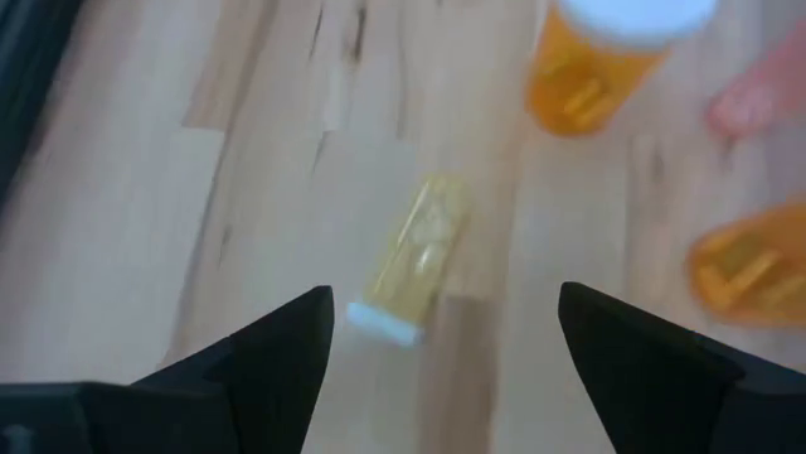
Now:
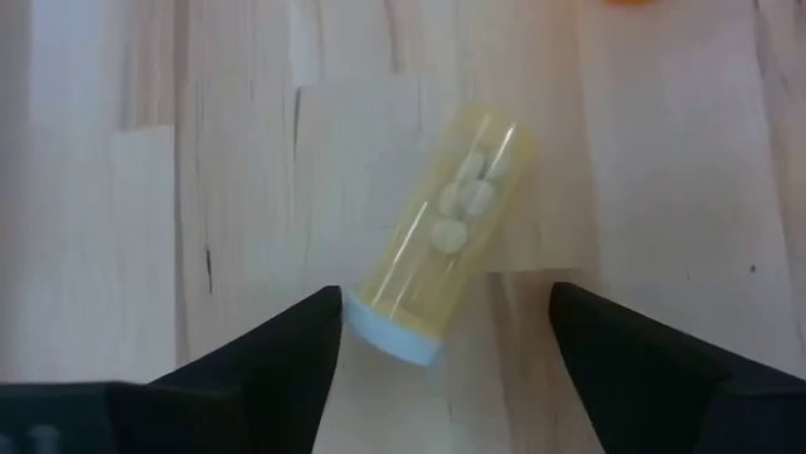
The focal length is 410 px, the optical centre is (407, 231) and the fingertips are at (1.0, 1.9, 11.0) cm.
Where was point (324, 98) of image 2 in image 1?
[343, 144]
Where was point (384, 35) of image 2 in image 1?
[396, 111]
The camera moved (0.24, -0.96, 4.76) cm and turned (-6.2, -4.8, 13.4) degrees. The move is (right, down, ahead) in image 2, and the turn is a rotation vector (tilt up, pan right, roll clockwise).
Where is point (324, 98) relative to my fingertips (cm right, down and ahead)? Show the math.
Match in image 1: (343, 144)
Lens distortion: small
Without the rotation = (343, 144) rotated by (6.2, 4.8, -13.4) degrees = (352, 112)
Shift in x = 352 - 324 = 28 px
Pixels from centre = 352 - 407 = -55 px
Depth = (focal length · move right - pixels from centre · move ahead) / shift = (410 · 0.24 - (-55) · 4.76) / 28 = (98.4 - (-261.8)) / 28 = 360.2 / 28 = 12.9 cm
Right of the camera = (x - centre x) · depth / focal length = (324 - 407) · 12.9 / 410 = -2.6 cm
Down from the camera = (y - centre y) · depth / focal length = (98 - 231) · 12.9 / 410 = -4.2 cm
From the fingertips = (right, down, depth) - fingertips = (-2.6, -4.2, 12.9) - (1.0, 1.9, 11.0) = (-3.6, -6.1, 1.9) cm
If I closed now, would that point be between the fingertips? no
